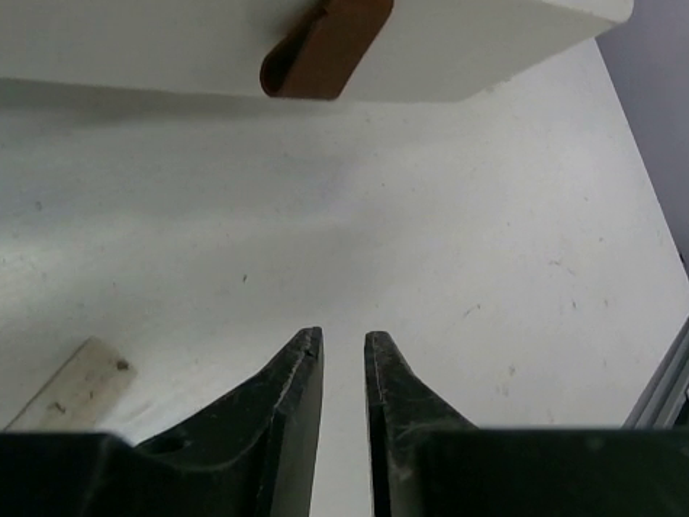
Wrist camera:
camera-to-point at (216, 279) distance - 24.4 cm
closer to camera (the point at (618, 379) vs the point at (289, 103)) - the point at (289, 103)
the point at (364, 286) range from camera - 29.5 cm
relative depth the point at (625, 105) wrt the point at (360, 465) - 35.4 cm
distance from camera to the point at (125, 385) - 20.2 cm
